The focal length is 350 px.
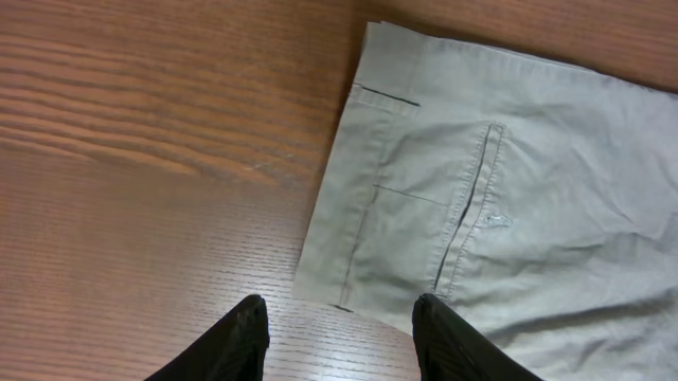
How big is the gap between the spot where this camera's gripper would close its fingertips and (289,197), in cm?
17.8

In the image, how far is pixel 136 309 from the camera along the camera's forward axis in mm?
262

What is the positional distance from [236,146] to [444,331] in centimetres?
22.2

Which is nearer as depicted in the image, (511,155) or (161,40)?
(161,40)

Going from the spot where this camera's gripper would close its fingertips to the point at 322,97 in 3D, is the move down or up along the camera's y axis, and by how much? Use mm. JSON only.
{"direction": "up", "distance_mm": 105}

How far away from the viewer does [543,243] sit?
0.945 feet

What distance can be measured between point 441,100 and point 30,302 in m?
0.35

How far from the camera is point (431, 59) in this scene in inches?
10.51

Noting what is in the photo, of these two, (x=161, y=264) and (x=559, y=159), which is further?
(x=559, y=159)

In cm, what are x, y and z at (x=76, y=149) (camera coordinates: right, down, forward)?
(-19.4, -3.0, 24.9)

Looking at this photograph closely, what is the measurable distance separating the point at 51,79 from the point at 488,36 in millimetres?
329

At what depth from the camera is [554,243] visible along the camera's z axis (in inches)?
11.38

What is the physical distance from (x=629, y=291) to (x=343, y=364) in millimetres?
258

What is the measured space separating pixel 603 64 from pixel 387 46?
18.2 cm

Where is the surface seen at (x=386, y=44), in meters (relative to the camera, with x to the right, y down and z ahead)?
(0.034, -0.112, 0.263)

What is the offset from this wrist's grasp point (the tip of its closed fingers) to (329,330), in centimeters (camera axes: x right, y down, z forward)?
(-0.9, 7.9, 18.3)

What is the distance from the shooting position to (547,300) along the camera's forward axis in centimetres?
29.1

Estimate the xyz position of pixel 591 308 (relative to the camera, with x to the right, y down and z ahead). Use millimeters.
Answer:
(216, 102, 295)

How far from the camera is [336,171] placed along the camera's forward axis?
0.27 meters

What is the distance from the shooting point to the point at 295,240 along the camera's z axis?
0.884 feet

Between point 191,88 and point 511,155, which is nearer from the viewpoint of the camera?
point 191,88

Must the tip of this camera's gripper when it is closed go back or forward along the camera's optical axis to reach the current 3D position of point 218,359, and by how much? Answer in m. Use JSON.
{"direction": "back", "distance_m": 0.035}

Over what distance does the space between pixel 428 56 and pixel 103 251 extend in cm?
28.9

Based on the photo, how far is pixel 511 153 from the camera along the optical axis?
279 mm

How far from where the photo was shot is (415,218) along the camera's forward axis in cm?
27.7
